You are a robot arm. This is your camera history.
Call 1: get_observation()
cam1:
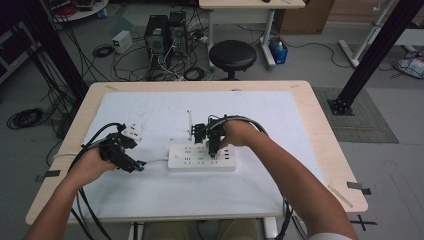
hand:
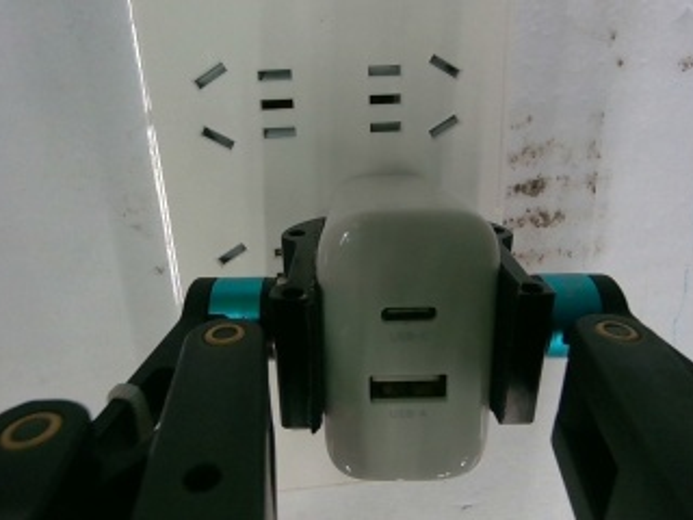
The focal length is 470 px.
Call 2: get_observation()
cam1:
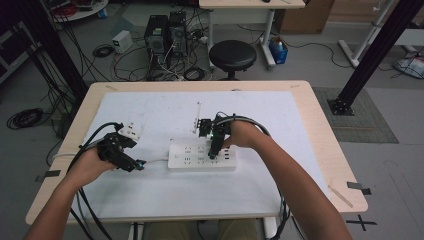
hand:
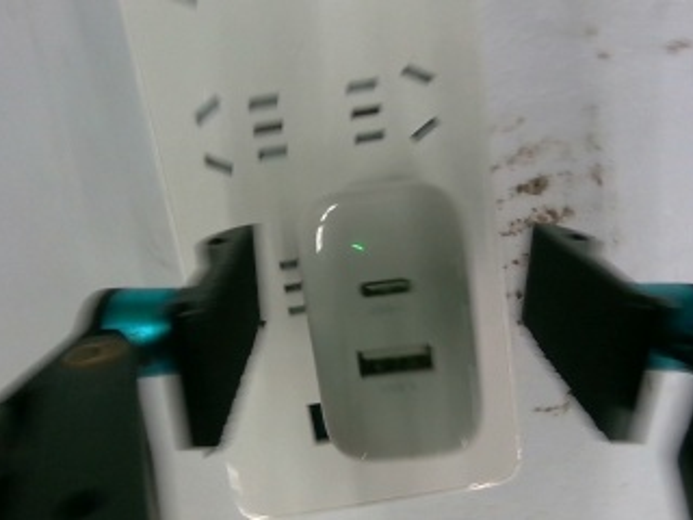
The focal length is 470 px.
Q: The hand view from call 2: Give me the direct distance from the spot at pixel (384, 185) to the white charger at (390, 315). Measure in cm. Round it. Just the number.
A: 3
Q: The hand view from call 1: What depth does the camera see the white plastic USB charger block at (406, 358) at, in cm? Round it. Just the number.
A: 8
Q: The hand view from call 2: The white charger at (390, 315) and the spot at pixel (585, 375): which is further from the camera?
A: white charger at (390, 315)
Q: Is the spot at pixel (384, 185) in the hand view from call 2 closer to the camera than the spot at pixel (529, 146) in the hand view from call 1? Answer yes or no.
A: yes
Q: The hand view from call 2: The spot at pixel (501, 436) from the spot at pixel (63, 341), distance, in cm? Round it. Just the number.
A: 14
